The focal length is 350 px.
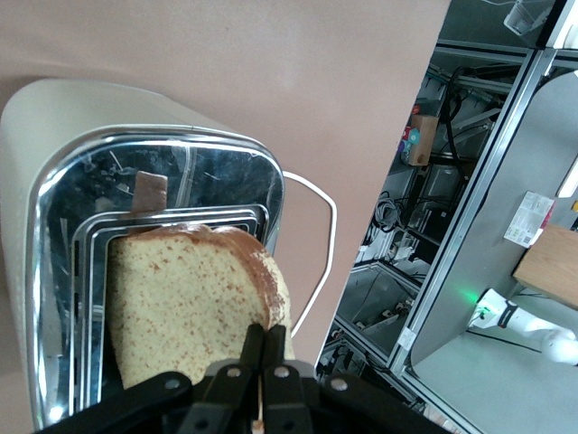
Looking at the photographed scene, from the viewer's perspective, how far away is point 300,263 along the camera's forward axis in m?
0.600

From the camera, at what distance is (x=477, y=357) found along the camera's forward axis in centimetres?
157.3

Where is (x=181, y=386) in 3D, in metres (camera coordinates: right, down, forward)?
(-0.034, 0.052, 0.108)

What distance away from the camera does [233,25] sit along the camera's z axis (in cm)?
35.3

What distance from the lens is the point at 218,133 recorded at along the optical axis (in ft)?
0.653

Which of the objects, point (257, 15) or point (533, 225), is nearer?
point (257, 15)

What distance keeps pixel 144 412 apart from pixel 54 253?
105 millimetres

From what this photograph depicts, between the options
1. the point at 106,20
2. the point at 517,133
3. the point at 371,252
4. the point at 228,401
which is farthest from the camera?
the point at 371,252

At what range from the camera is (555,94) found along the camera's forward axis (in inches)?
42.75

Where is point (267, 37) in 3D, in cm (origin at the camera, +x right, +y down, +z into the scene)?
(-2.6, -19.9, 38.3)

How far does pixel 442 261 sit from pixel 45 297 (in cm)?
119.7

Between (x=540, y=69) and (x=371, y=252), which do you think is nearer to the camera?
(x=540, y=69)

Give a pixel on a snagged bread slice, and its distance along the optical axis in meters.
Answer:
(191, 312), 0.179 meters

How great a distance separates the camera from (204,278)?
17.1cm

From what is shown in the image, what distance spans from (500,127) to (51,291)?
1.170 metres

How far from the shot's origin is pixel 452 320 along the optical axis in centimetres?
148.9

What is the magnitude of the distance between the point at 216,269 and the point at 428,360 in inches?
62.49

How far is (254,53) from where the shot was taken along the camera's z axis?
381 mm
